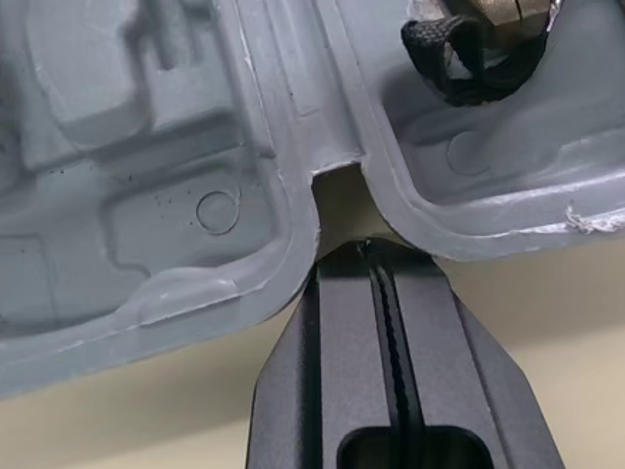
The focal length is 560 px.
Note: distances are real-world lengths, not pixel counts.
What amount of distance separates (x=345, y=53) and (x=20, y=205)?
64mm

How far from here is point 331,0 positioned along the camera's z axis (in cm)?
9.0

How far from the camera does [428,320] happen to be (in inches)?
2.94

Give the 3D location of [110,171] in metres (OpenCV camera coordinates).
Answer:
(-0.036, -0.011, 0.098)

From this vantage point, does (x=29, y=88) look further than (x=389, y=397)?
Yes

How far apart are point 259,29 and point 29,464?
8.6cm

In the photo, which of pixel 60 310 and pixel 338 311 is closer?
pixel 338 311

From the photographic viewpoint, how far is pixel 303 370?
0.069m

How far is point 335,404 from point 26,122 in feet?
0.252

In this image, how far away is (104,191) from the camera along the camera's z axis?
0.322 feet

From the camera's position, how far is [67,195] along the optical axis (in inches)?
3.89

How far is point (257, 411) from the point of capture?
0.064m

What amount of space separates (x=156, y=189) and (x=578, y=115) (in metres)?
0.074

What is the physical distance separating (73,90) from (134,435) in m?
0.061

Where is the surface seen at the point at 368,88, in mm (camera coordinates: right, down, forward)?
(9, -23, 88)

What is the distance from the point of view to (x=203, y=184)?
0.320ft

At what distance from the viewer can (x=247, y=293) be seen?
8.2cm

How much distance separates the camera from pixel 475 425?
0.061 m

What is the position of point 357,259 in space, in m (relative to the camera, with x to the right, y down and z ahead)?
(0.007, 0.004, 0.087)

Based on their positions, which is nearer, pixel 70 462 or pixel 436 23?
pixel 436 23
